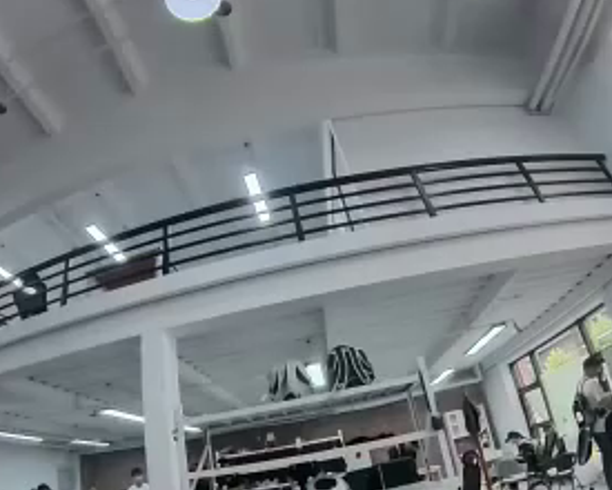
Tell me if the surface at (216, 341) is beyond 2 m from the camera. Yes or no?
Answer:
Yes.
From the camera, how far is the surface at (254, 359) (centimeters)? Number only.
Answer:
413.8
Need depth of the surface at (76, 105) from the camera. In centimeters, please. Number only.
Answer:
478.9
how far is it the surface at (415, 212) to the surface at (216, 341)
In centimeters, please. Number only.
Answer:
249.2
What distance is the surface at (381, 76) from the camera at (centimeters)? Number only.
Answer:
451.6
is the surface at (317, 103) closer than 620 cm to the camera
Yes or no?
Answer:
Yes.
